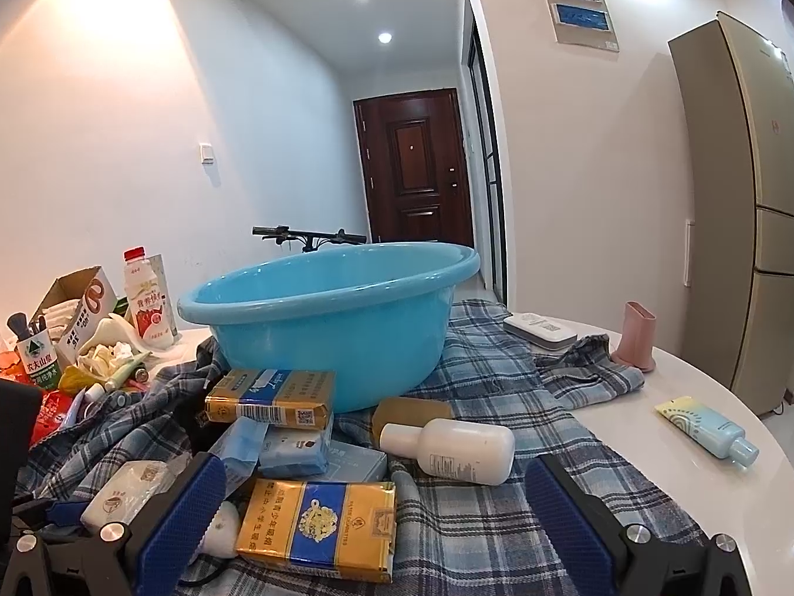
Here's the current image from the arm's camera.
Input: how far between the yellow-and-blue pack near (315,528) and the white bottle near (449,448)
A rough figure will do.
Output: The straight-line distance between the yellow-and-blue pack near (315,528) and the white bottle near (449,448) is 4 inches.
Input: Which of these two is further from the camera: the yellow-and-blue pack near (315,528), the white bottle near (449,448)?
Output: Ranking the yellow-and-blue pack near (315,528) and the white bottle near (449,448) by depth, the farther comes out as the white bottle.
Input: Is the white bottle near (449,448) more than 0.6 inches in width?
Output: Yes
